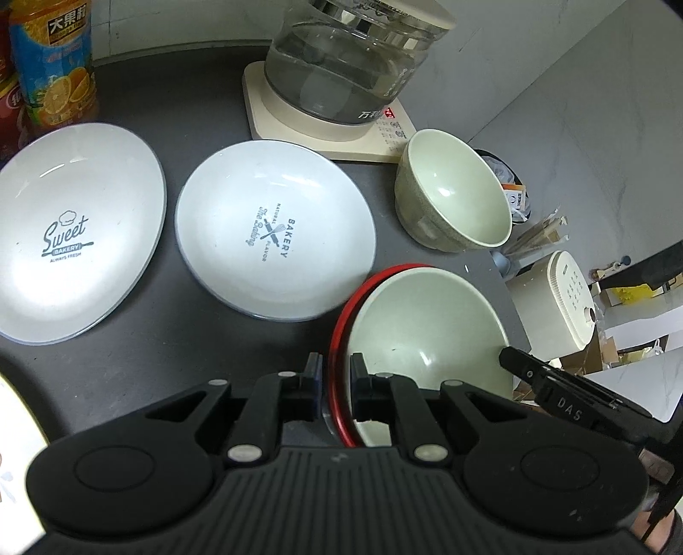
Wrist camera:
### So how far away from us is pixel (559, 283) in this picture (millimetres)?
About 487 mm.

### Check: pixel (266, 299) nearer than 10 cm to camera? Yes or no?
No.

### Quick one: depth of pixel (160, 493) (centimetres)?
About 4.2 cm.

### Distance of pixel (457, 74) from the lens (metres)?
About 0.538 m.

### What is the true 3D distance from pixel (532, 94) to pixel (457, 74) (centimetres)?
About 33.5 cm.

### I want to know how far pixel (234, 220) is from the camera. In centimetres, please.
About 26.3 cm.

